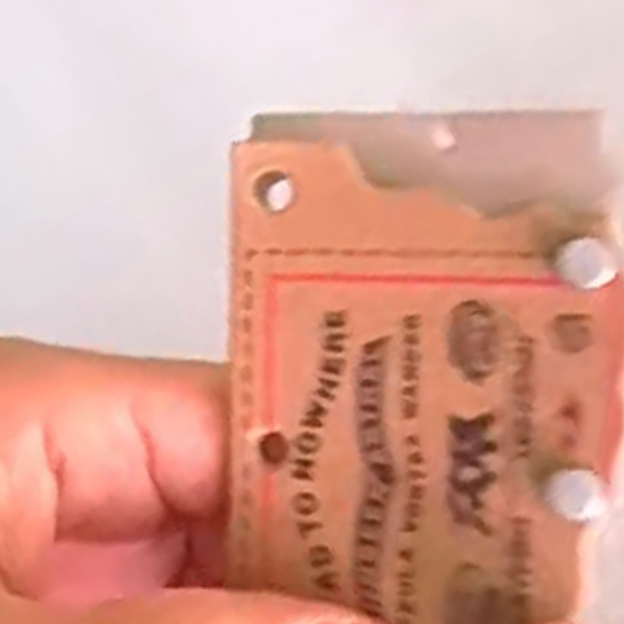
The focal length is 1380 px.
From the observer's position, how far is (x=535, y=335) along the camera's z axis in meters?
0.185

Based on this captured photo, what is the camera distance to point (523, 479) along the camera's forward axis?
0.605 ft

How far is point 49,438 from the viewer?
19.0 cm

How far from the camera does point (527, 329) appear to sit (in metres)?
0.185

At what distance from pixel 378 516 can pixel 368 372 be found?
2.0 centimetres

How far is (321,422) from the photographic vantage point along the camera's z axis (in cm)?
19.2

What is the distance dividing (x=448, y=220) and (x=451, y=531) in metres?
0.042

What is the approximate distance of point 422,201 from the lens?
0.189m

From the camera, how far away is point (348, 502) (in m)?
0.191

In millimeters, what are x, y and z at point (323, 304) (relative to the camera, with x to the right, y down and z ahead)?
(2, -1, 191)

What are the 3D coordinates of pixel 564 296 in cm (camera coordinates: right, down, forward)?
(3.4, -0.2, 18.4)

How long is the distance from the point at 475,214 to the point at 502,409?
2.7 centimetres

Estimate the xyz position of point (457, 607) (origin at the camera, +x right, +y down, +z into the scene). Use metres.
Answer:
(0.020, 0.040, 0.186)

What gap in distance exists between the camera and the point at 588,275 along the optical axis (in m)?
0.181

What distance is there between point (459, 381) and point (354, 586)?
3.2cm

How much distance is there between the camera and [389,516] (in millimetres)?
189
